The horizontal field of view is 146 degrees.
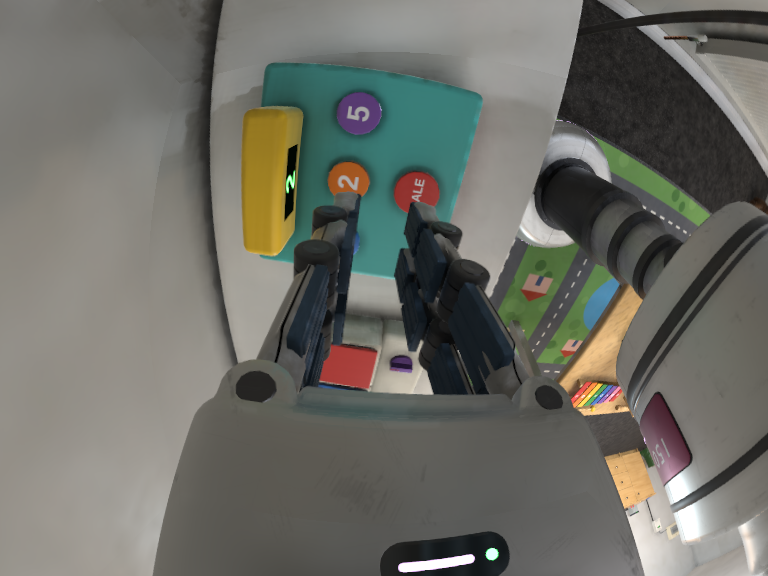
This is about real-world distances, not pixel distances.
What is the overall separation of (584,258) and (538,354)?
63.6 centimetres

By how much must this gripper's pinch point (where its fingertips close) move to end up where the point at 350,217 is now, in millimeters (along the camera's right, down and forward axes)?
(-13, -14, -20)

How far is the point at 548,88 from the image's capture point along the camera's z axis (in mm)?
255

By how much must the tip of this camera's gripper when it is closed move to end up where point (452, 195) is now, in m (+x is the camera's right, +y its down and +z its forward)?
(0.064, -0.067, 0.109)

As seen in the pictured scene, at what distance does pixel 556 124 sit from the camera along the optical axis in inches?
22.51

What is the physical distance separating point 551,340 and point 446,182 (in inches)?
61.23

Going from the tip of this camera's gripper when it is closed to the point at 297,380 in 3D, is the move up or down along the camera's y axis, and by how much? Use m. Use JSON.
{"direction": "down", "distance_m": 0.037}

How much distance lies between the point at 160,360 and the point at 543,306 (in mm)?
1492

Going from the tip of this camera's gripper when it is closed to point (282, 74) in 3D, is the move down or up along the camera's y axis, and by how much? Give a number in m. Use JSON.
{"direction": "up", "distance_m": 0.161}

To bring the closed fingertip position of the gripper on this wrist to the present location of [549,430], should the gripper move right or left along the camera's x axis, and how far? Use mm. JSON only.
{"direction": "right", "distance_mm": 35}

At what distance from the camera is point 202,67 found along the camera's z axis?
248 mm

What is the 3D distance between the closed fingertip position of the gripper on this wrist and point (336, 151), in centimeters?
13.9

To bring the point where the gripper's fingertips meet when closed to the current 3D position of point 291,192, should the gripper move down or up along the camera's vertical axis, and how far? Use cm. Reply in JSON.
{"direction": "up", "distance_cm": 6.3}

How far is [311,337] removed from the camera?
0.075 metres

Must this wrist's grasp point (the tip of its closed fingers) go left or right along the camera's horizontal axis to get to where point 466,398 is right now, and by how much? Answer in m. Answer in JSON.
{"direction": "right", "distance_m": 0.020}

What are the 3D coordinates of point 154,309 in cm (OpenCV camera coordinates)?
(-27.1, 2.5, 28.2)

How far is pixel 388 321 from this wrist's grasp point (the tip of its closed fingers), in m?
0.304

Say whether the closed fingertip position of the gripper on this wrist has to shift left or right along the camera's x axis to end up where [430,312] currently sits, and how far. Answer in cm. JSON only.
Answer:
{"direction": "right", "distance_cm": 2.2}

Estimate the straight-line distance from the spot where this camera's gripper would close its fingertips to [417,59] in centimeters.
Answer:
24.9

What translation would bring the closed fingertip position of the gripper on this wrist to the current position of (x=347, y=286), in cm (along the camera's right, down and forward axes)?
(-1.1, 1.6, -4.0)
